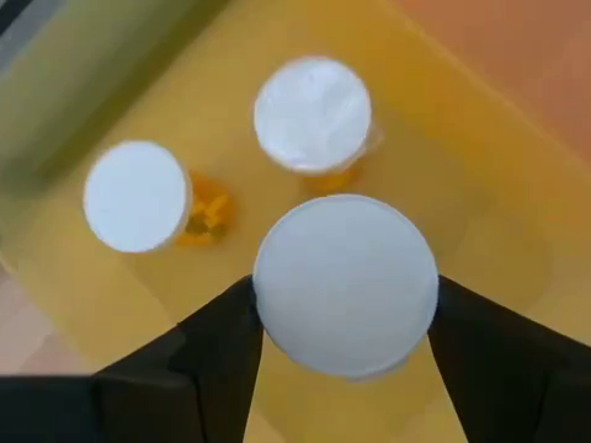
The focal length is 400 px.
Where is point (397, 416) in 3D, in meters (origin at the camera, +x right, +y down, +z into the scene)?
(0.051, 0.099, 0.198)

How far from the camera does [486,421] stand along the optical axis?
0.241ft

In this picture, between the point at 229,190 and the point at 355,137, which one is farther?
the point at 229,190

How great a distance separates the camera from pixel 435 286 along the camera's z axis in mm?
93

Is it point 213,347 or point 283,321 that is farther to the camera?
point 283,321

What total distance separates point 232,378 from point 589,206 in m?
0.199

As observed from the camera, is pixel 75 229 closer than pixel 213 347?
No

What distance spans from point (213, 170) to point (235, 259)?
0.168 ft

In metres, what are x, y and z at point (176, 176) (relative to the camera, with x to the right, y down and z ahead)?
(-0.047, -0.018, 0.159)

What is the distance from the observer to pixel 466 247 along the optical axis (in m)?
0.200

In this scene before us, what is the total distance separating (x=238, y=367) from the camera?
81 mm

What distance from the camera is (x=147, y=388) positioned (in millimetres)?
46

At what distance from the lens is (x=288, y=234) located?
10.0 cm

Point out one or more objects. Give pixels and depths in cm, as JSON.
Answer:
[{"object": "held bottle", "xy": [344, 283], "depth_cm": 9.5}]

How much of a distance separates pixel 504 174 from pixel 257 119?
0.129m

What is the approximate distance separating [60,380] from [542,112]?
0.231 meters

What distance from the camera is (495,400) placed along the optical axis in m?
0.070

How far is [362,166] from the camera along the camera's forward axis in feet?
0.697
